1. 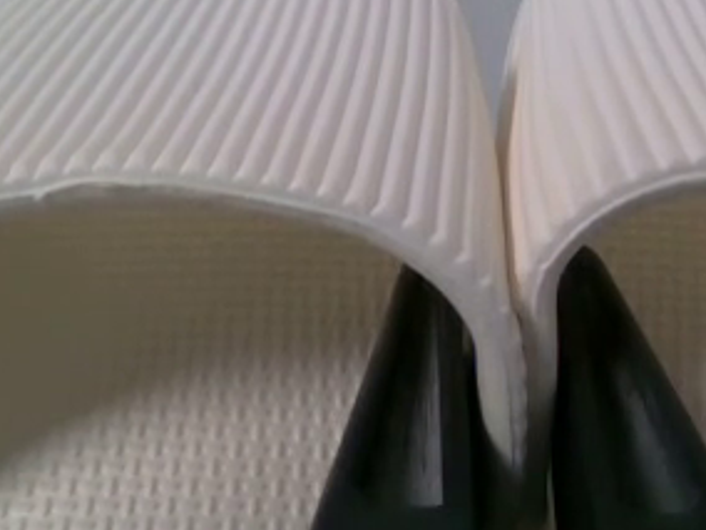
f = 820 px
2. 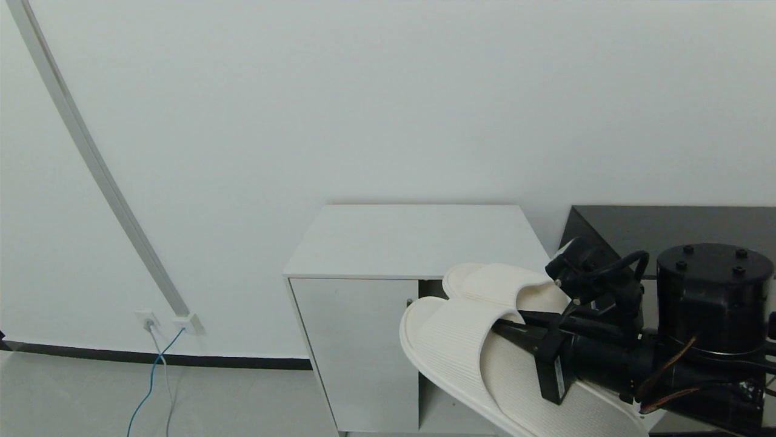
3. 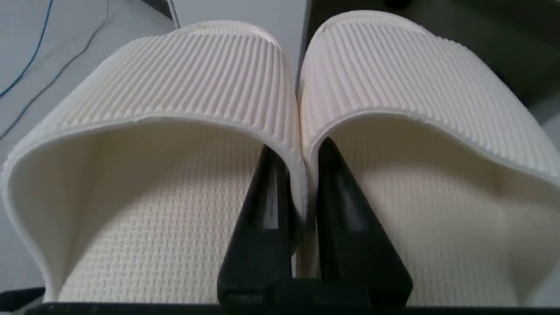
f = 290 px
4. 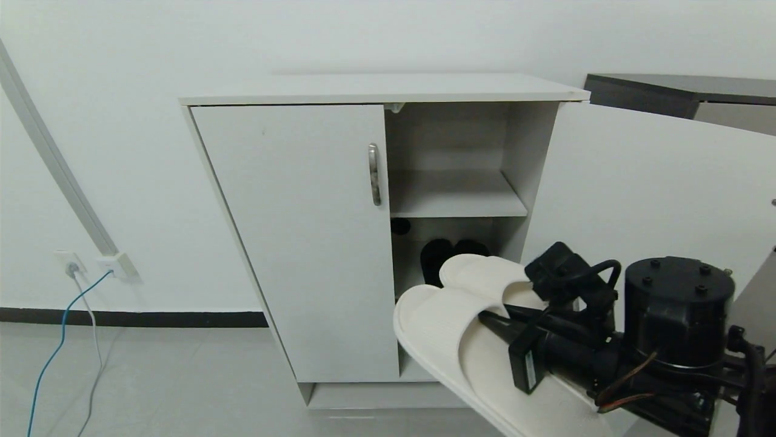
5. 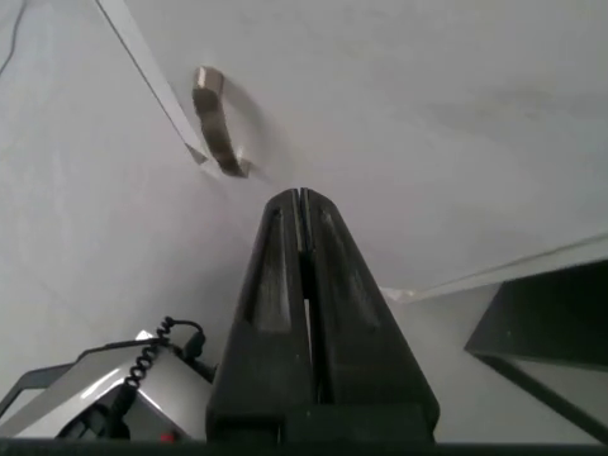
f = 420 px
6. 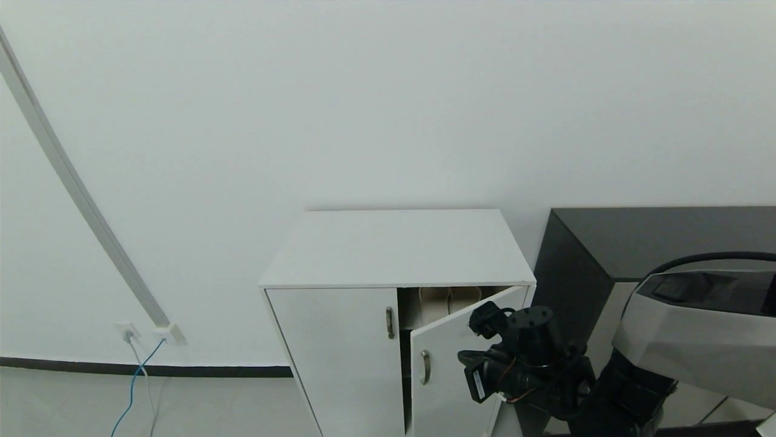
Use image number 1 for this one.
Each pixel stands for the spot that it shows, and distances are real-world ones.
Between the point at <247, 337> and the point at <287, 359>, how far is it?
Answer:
0.9 cm.
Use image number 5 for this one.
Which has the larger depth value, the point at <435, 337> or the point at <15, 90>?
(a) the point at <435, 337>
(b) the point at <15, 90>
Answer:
(b)
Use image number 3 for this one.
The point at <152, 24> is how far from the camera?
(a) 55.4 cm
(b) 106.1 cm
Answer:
(b)
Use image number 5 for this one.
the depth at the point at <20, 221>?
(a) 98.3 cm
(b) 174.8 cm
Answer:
(a)
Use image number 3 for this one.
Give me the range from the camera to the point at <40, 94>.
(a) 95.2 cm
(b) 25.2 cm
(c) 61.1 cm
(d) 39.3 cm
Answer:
(a)
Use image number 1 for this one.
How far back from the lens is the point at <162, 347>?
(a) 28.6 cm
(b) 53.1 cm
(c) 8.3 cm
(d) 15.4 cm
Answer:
(d)
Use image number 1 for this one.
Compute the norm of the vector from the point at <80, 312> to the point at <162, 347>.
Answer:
1.5 cm.
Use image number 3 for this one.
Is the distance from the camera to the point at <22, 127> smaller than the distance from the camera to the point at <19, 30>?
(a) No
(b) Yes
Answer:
(b)
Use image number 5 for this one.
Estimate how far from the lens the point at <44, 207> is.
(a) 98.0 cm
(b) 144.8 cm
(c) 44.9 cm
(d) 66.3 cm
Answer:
(a)
